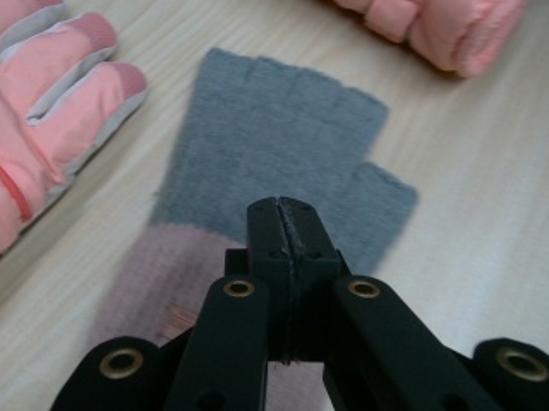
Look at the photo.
Measured from the camera, the farther of the point at (182,257) and the grey fingerless glove at (285,146) is the grey fingerless glove at (285,146).
The depth of the point at (261,81) is 18.9 centimetres.
In this image, the depth of the point at (167,213) is roughly 15.5 centimetres.
Between the point at (261,81) and the grey fingerless glove at (285,146), the distance is 4.0 centimetres.
The z-distance from the camera to the point at (213,31) is 20.2 centimetres.
